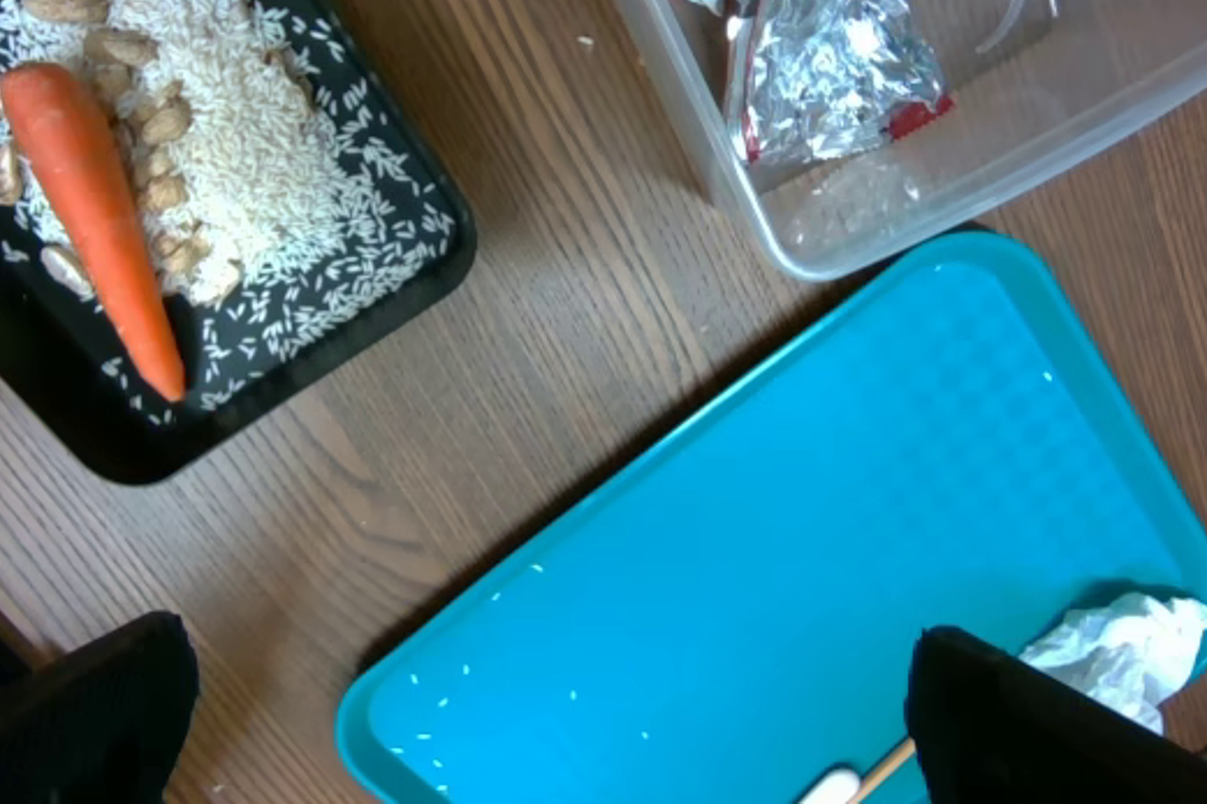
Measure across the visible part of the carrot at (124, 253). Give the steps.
Actual span ~ 12.1 cm
Edge pixels: (27, 65), (182, 363)
Span in the image = sqrt((182 - 27)**2 + (363 - 65)**2) = 336 px
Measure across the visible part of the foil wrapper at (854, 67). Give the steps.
Actual span ~ 8.3 cm
Edge pixels: (730, 67), (939, 67)
Span in the image = 939 - 730 = 209 px
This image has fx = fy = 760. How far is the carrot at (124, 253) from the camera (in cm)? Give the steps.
Depth = focal length * actual span / span in the image = 760 * 12.1 / 336 = 27.4 cm
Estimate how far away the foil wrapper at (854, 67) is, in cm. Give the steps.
Depth = focal length * actual span / span in the image = 760 * 8.3 / 209 = 30.2 cm
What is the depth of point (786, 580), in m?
0.384
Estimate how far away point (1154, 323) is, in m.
0.359
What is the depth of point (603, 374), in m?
0.346
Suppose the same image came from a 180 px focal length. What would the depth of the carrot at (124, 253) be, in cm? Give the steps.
Depth = focal length * actual span / span in the image = 180 * 12.1 / 336 = 6.5 cm
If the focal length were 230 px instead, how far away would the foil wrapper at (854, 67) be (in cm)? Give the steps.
Depth = focal length * actual span / span in the image = 230 * 8.3 / 209 = 9.1 cm
